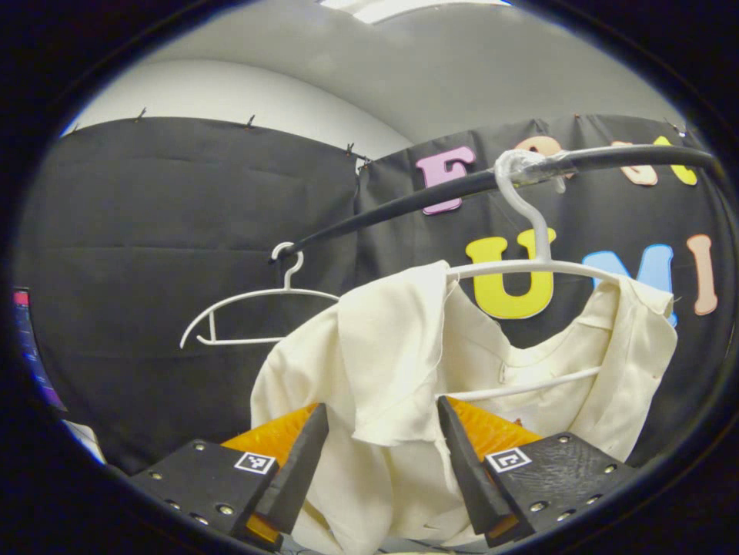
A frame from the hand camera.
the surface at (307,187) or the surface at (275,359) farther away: the surface at (307,187)
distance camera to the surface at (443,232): 971 mm
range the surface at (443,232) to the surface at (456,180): 822 mm
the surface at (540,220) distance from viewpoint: 130 mm
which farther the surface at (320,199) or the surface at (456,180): the surface at (320,199)
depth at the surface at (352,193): 1328 mm
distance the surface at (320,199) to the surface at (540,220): 1173 mm
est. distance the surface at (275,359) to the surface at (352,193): 1332 mm
